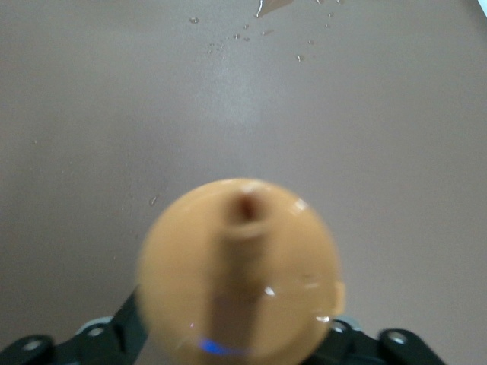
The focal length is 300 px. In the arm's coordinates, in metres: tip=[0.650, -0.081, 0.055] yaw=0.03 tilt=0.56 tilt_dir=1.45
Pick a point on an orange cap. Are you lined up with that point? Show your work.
Orange cap: pixel (240, 266)
Where the gripper would land: (225, 290)
Offset right in the image ≈ 0.006 m
Offset up in the image ≈ 0.011 m
Image right, in the arm's axes = (cos(yaw), sin(yaw)) = (cos(0.03), sin(0.03)) = (1.000, 0.030)
Image up, in the arm's axes = (-sin(yaw), cos(yaw)) = (-0.030, 1.000)
Move = offset right * image right + offset up * image up = 0.006 * (1.000, 0.030) + 0.011 * (-0.030, 1.000) = (0.006, 0.011) m
Target = tip + move = (0.650, -0.081) + (0.006, 0.011) = (0.656, -0.070) m
Distance to move = sqrt(0.006^2 + 0.011^2) = 0.013 m
Lined up (within 0.02 m)? 0.013 < 0.02, so yes
